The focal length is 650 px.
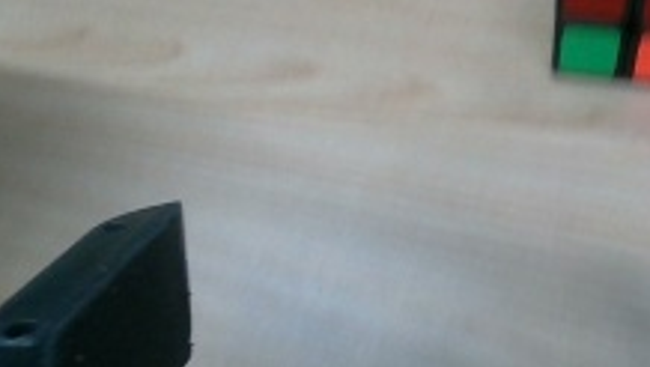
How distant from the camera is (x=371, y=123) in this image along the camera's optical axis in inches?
7.11

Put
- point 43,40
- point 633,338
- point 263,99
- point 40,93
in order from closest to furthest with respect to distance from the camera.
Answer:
point 633,338 < point 263,99 < point 40,93 < point 43,40

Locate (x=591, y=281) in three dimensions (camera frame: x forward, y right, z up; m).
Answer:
(0.136, 0.058, -0.021)

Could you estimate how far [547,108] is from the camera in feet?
0.56

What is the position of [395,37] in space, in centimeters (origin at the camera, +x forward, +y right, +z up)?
(20.1, 2.2, 4.5)

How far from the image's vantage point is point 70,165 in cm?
19.7

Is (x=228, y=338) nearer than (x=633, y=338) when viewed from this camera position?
No

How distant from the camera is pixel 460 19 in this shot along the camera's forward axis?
200 mm

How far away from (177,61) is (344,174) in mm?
80

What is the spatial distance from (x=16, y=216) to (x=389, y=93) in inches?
4.34

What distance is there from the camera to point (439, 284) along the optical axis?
144 mm

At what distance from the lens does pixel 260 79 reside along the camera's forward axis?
203mm

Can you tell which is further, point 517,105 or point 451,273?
point 517,105

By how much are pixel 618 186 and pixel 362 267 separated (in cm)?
6.4

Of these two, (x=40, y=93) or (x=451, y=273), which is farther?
(x=40, y=93)

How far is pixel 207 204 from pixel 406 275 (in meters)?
0.06

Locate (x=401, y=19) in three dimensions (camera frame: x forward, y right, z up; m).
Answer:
(0.206, 0.024, 0.052)

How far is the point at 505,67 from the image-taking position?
7.20 inches

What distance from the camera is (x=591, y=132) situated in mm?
161

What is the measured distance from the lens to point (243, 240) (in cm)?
16.5

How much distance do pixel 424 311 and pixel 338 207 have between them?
0.04m

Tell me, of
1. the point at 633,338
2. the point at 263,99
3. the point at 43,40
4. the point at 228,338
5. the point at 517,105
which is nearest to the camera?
the point at 633,338

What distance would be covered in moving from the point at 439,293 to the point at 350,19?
105 millimetres
